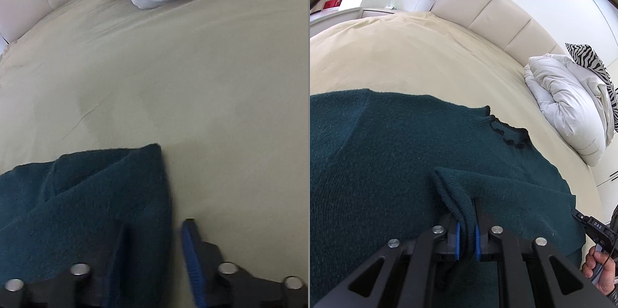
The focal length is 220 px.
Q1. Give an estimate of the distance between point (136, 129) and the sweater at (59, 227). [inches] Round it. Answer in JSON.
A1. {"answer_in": 3}

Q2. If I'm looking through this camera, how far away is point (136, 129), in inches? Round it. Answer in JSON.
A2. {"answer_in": 6}

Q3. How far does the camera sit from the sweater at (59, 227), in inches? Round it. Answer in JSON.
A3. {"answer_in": 5}

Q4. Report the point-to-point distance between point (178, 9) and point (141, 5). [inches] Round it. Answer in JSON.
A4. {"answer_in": 5}

